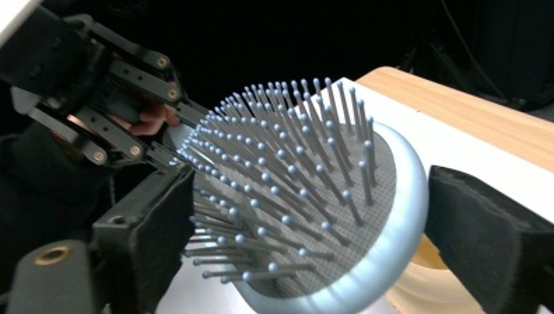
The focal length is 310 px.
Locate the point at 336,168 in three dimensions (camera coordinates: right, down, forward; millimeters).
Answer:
(22, 4, 111)

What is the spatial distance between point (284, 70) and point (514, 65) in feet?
3.037

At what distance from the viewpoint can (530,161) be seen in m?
0.374

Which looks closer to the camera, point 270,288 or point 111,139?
point 270,288

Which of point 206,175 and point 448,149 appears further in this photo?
point 448,149

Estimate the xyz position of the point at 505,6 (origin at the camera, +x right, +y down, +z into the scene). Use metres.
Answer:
(0.860, -0.566, 1.132)

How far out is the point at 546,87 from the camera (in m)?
1.201

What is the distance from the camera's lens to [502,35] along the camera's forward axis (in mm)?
1186

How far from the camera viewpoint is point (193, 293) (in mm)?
381

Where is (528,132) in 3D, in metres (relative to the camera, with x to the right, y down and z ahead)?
(0.339, -0.033, 0.407)

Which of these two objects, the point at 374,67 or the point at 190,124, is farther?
the point at 374,67

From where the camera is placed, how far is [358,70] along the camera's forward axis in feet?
4.694

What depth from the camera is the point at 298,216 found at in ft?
0.361

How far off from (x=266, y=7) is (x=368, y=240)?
1.187 meters

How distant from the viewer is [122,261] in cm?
6.4

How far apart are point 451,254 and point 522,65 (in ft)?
4.911

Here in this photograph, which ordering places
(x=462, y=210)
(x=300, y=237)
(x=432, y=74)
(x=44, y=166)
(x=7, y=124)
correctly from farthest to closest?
(x=432, y=74), (x=7, y=124), (x=44, y=166), (x=300, y=237), (x=462, y=210)

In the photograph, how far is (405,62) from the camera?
1400 mm

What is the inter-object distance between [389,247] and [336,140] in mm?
42

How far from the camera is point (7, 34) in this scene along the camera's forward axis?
145 millimetres

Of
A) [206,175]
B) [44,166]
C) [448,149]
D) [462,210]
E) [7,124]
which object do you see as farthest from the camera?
[7,124]

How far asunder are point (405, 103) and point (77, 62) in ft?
1.636

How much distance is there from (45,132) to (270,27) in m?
1.025
